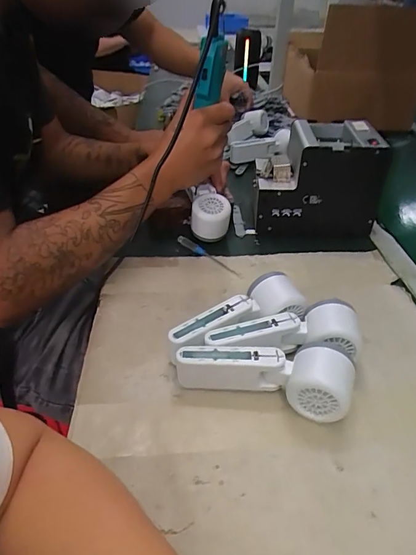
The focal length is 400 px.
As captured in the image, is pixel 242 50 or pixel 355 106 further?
pixel 242 50

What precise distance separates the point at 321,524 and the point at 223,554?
0.259 ft

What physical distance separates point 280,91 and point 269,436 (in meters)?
1.14

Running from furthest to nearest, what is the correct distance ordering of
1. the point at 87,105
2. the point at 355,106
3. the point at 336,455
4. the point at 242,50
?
the point at 242,50
the point at 355,106
the point at 87,105
the point at 336,455

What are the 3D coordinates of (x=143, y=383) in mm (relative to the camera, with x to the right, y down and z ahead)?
(-66, 108, 408)

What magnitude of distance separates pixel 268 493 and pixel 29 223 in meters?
0.36

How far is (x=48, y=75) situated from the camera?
756 millimetres

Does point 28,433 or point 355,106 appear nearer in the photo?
point 28,433

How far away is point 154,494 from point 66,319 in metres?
0.40

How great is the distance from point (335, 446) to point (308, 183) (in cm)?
36.6

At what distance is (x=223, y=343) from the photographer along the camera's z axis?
1.313 ft

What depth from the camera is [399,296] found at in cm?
51.4

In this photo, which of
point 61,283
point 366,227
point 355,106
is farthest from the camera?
point 355,106

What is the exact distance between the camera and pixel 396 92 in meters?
0.93

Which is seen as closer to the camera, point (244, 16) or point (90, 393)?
point (90, 393)

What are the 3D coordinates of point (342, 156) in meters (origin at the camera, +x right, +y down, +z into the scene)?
(0.187, -0.168, 0.557)

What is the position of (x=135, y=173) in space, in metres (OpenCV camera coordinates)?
(-0.094, -0.135, 0.517)

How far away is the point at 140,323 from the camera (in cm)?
47.6

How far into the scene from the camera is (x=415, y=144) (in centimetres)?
120.6

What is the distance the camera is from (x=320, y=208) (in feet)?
1.98

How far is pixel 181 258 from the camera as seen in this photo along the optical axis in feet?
1.91

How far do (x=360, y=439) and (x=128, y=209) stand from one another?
0.36 meters

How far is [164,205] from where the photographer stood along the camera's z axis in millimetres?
636
